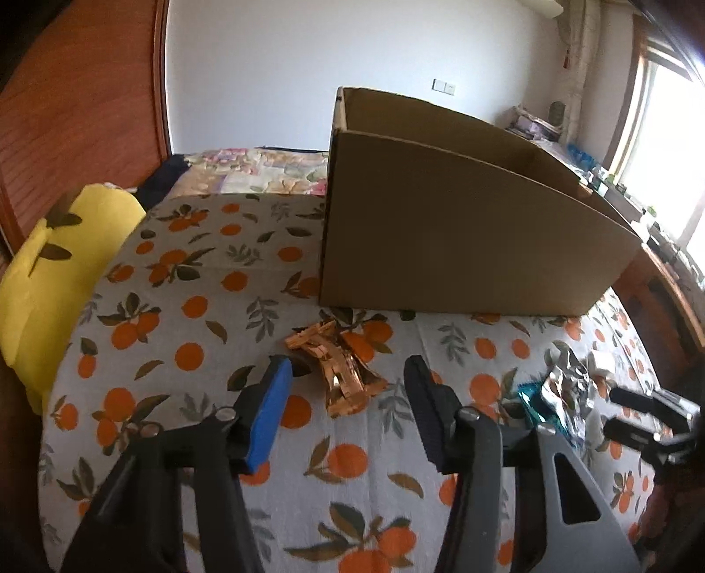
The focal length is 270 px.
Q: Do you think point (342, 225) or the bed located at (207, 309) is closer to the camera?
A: point (342, 225)
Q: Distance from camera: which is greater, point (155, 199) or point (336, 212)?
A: point (155, 199)
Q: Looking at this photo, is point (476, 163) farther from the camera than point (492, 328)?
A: no
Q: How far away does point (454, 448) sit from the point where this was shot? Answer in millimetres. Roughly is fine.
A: 66
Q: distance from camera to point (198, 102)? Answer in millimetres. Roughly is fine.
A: 1296
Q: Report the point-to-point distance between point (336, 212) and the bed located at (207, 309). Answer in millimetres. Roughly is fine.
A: 116
